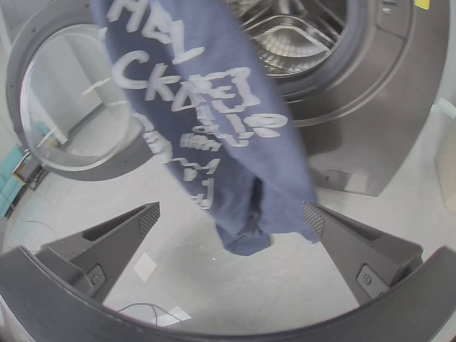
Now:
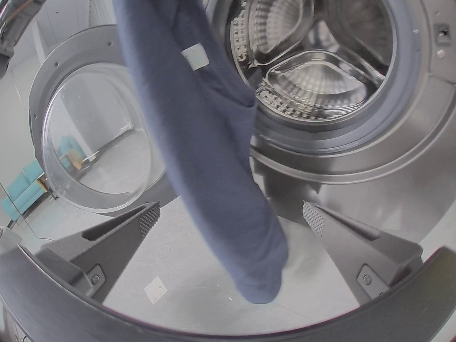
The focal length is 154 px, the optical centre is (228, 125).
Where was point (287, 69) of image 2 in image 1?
[257, 33]
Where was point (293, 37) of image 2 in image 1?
[263, 3]
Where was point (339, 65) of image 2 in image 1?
[304, 28]
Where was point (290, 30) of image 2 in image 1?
out of view
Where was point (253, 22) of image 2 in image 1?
out of view
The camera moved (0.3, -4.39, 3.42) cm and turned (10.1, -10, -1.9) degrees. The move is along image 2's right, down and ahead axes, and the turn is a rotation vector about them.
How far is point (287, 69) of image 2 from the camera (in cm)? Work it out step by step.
Match in image 1: (257, 33)
Lens distortion: too large to triangulate
Depth by eye: about 48.8 cm
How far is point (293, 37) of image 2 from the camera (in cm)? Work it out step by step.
Match in image 1: (263, 3)
Lens distortion: too large to triangulate
Depth by eye: about 40.2 cm
